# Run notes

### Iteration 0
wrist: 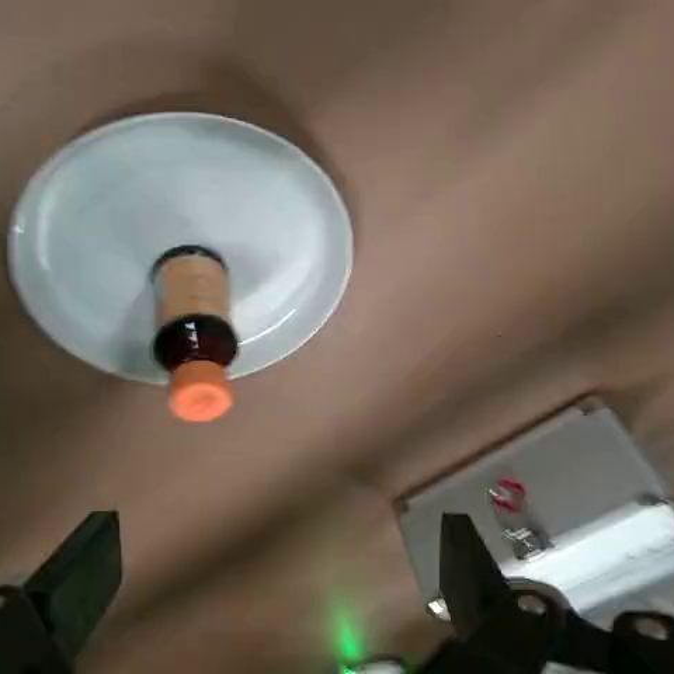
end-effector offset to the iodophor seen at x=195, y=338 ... Left: 2.0 inches / up: 1.5 inches / forward: 4.6 inches

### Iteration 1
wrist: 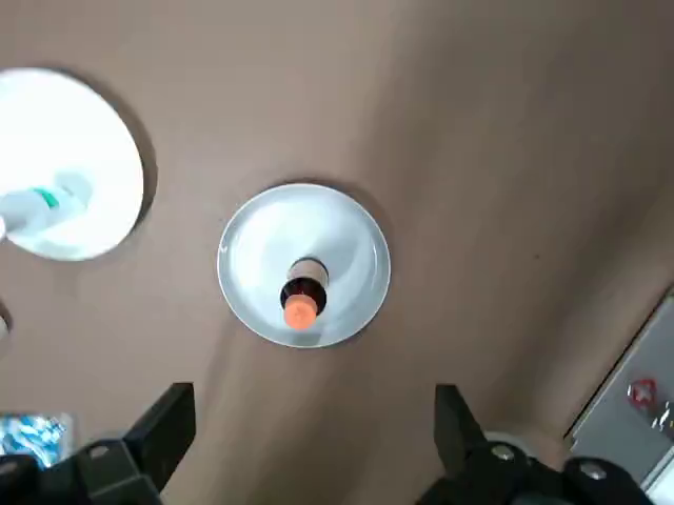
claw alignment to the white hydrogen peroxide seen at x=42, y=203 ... Left: 10.6 inches / up: 2.9 inches
